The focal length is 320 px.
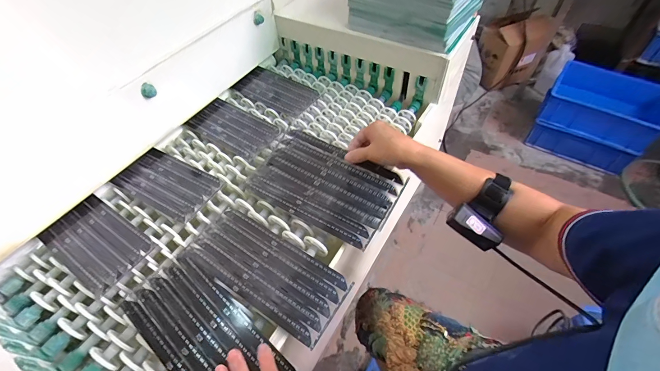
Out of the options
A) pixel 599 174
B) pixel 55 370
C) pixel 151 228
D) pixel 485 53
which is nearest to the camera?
pixel 55 370

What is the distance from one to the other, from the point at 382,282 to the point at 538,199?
107.0 centimetres

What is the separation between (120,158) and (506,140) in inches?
70.80

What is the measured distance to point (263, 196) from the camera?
1.693 feet

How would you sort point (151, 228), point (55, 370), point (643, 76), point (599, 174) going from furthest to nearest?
1. point (599, 174)
2. point (643, 76)
3. point (151, 228)
4. point (55, 370)

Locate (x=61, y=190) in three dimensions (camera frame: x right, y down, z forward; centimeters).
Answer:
(-45.0, 0.9, 52.8)

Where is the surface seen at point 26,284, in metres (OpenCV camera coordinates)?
(-0.458, 0.149, 0.476)

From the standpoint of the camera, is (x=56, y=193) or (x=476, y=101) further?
(x=476, y=101)

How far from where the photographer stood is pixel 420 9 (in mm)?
543

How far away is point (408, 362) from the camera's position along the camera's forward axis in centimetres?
57.1

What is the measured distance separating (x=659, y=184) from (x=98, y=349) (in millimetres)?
2179

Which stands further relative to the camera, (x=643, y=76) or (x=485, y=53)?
(x=485, y=53)

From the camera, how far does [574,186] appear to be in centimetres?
158.5

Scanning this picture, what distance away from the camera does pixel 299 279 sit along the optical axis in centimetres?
42.5

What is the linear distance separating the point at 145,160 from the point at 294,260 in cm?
35.6

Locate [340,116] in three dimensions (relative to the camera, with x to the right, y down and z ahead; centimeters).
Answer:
(2.1, -14.2, 64.8)

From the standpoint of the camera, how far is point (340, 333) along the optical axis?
4.092ft

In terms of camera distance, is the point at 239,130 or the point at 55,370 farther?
the point at 239,130

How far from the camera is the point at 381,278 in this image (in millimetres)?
1416

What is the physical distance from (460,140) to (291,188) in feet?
5.067

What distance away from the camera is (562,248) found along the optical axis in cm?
36.2

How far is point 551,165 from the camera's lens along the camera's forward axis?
168.5cm

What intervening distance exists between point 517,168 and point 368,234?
1.590 m
